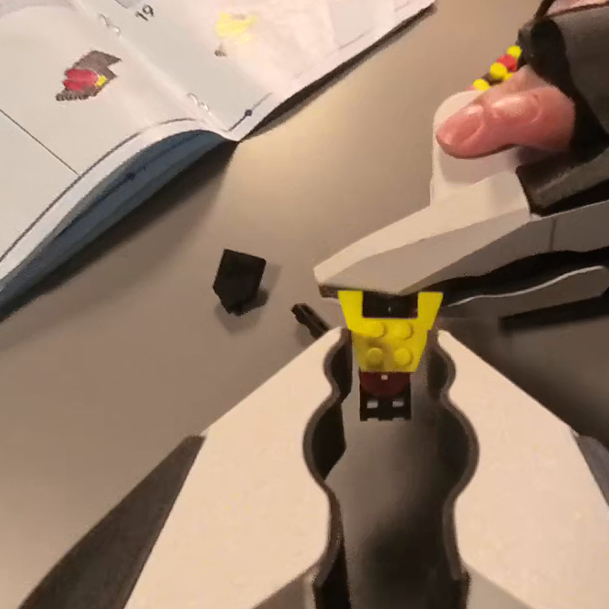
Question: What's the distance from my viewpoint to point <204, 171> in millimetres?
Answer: approx. 234 mm

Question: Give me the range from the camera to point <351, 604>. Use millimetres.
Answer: approx. 155 mm

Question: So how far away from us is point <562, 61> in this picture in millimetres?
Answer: approx. 137 mm

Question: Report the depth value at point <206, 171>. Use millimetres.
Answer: approx. 234 mm

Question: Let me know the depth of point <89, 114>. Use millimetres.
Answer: approx. 213 mm

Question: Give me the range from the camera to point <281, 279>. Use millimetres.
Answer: approx. 211 mm

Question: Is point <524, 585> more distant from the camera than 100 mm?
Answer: no

